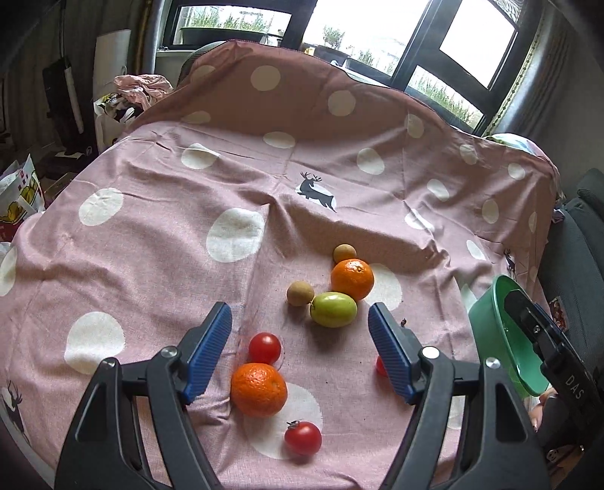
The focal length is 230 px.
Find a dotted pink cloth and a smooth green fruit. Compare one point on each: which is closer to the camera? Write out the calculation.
Dotted pink cloth: at (229, 194), depth: about 27.5 cm
Smooth green fruit: at (334, 310), depth: about 20.1 cm
Compare the depths: 20.1 < 27.5
Closer to the camera: smooth green fruit
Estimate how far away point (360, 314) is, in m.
0.239
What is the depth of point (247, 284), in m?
0.188
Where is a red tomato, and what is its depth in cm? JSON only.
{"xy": [265, 346], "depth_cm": 16.5}
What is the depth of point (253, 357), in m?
0.161
